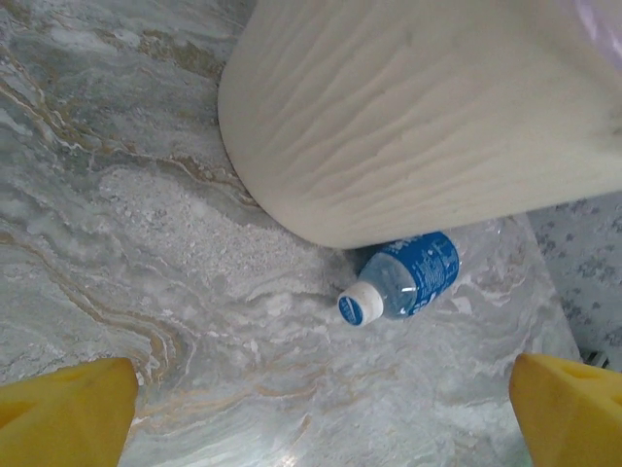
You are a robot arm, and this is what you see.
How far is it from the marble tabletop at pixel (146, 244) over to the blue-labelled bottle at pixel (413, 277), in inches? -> 7.7 in
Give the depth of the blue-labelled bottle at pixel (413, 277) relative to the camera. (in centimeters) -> 29.8 cm
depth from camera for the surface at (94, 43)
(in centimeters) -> 26.0 cm
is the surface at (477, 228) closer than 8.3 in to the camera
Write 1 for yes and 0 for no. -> 0
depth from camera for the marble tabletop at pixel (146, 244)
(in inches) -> 9.8 in
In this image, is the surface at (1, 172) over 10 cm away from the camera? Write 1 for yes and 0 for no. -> 1
